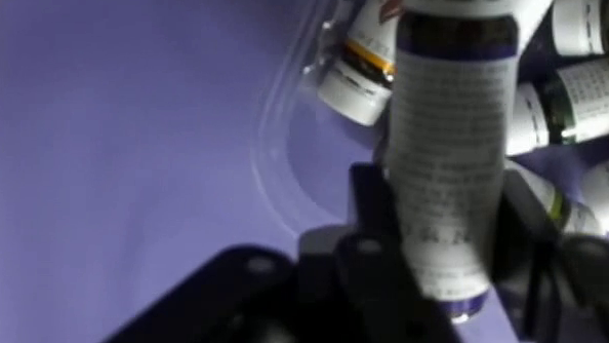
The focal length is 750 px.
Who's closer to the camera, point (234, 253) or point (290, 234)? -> Point (234, 253).
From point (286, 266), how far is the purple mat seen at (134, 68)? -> 156 millimetres.
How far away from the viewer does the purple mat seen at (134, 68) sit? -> 261 millimetres.
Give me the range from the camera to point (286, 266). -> 125 millimetres.
